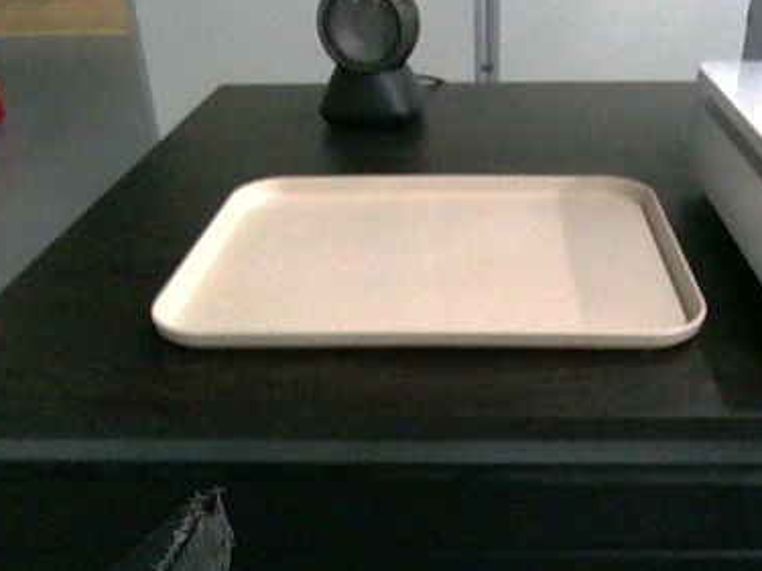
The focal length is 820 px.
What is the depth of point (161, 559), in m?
0.084
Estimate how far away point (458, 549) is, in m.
0.407
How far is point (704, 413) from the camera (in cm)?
37.5
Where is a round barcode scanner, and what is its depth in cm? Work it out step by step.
Position in the image: (368, 17)
Endpoints: (326, 49), (413, 46)
Size in the image = √((413 - 326)² + (49 - 46)²) = 87 px
True size ≈ 7.8 cm
Distance = focal length × true size / size in the image = 820 × 7.8 / 87 = 73.5 cm
